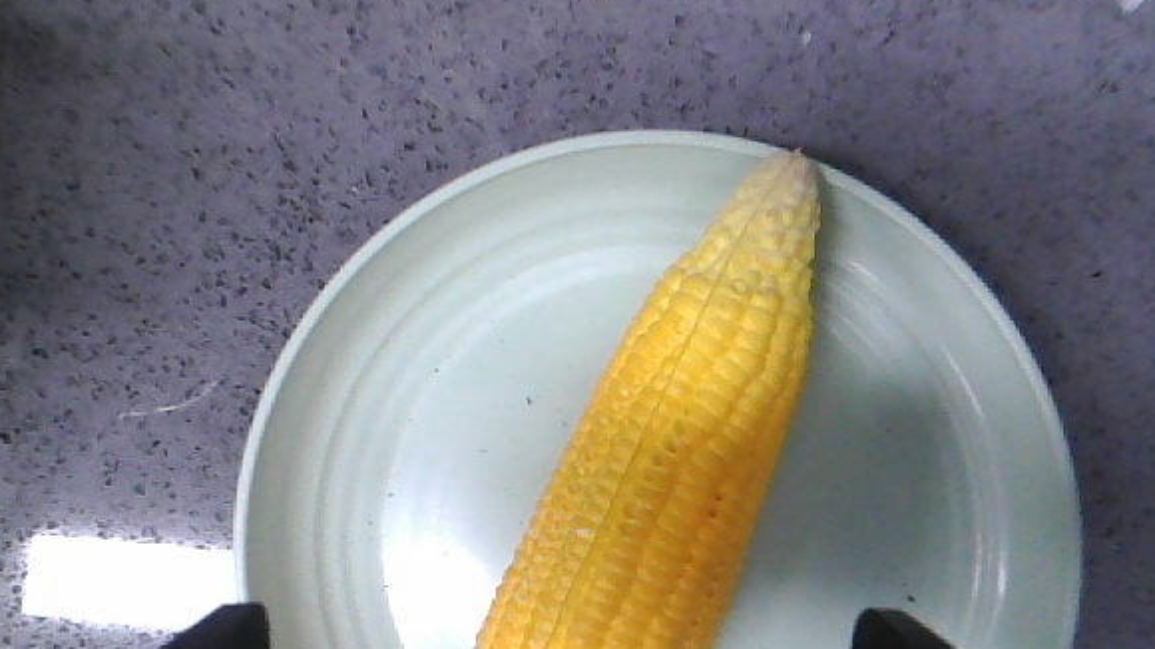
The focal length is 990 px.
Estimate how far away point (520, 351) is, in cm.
25.3
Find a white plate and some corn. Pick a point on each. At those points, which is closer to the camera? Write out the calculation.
White plate: pixel (429, 389), depth ~ 25.3 cm
Corn: pixel (614, 594), depth ~ 21.3 cm
Comparison: 21.3 < 25.3
Answer: corn
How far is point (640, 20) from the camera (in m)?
0.258
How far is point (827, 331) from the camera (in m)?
0.242
